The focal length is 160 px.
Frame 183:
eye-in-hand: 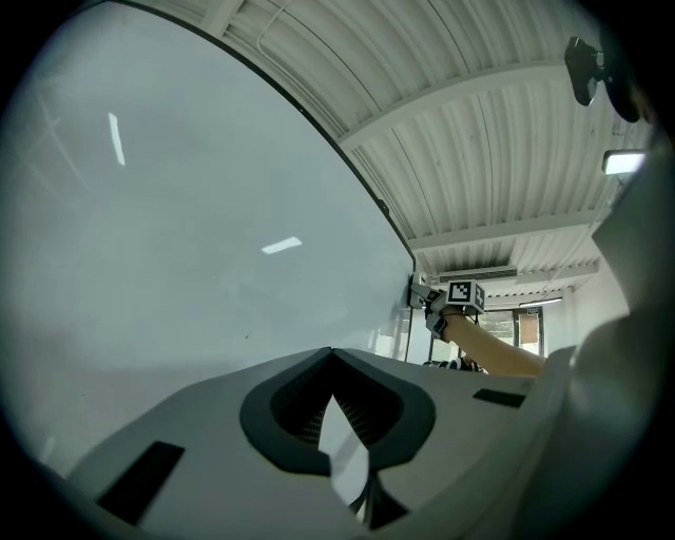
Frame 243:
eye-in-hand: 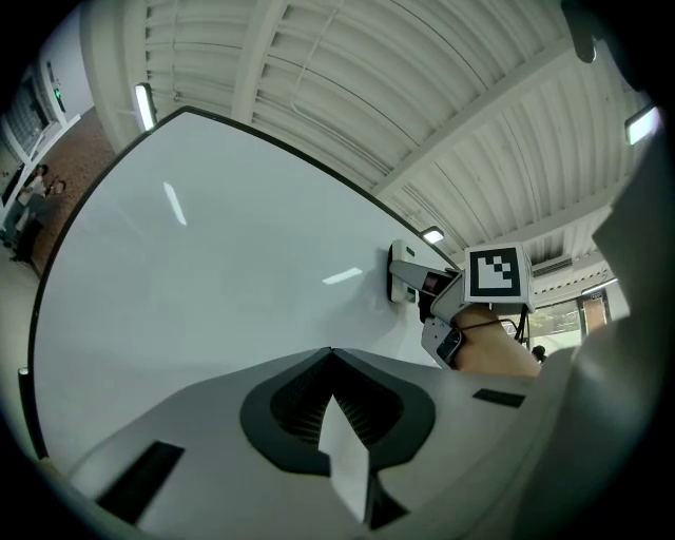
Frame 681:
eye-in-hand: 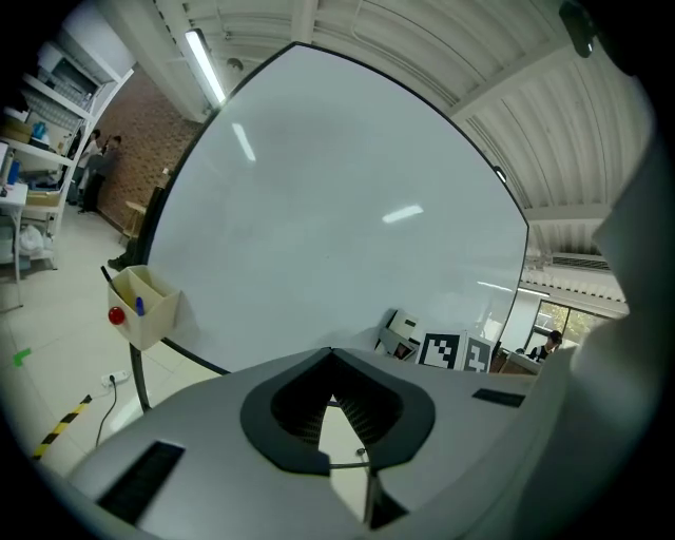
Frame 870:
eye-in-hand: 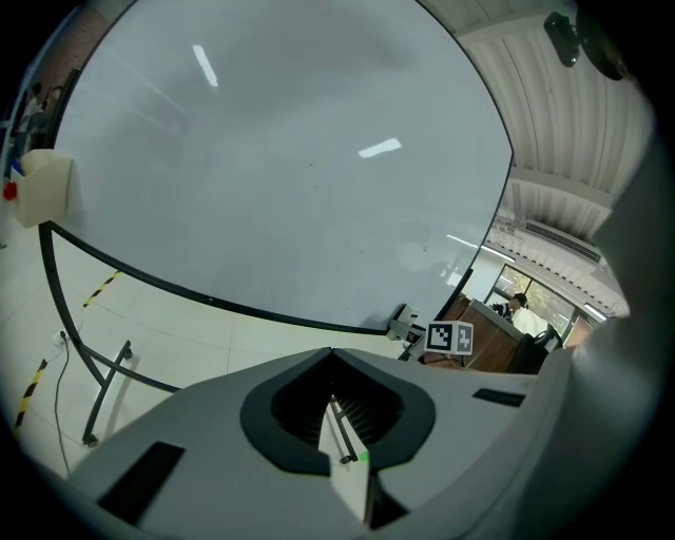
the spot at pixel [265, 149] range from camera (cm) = 18.1
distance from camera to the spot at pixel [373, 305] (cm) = 38.2
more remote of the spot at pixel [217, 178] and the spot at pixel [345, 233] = spot at pixel [345, 233]
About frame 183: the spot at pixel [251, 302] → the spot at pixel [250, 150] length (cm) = 19.9
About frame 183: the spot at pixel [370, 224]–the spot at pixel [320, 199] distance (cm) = 16.5
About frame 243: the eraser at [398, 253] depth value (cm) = 27.0
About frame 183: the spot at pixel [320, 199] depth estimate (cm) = 26.0
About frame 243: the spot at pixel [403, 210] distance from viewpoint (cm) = 180.1
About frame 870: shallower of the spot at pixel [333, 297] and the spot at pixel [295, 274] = spot at pixel [295, 274]
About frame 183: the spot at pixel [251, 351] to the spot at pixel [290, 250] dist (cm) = 13.2
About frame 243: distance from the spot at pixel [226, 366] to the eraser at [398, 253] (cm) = 31.2
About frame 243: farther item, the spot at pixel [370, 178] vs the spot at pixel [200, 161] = spot at pixel [370, 178]
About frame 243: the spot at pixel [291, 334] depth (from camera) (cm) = 21.3
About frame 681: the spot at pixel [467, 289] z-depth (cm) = 38.8
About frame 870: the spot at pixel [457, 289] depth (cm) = 52.6
